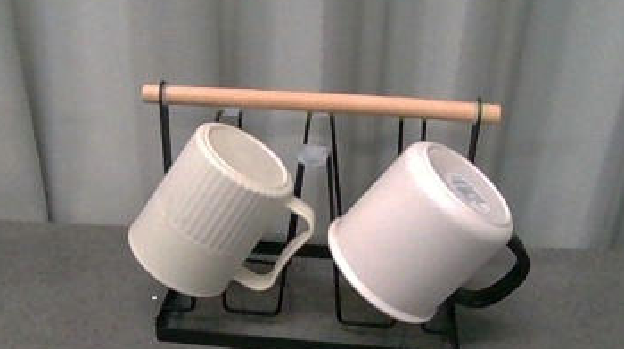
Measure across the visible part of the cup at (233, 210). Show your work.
Physical span: about 11.4 cm
Edges: (178, 291), (273, 154)
Span in pixels = sqrt((273 - 178)^2 + (291 - 154)^2) = 167 px
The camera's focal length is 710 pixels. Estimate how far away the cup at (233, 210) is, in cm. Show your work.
Distance = focal length * physical span / span in pixels = 710 * 11.4 / 167 = 48.5 cm
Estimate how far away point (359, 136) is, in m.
0.549
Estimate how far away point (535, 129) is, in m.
0.638
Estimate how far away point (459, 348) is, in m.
0.518
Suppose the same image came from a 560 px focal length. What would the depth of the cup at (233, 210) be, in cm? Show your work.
Distance = focal length * physical span / span in pixels = 560 * 11.4 / 167 = 38.2 cm
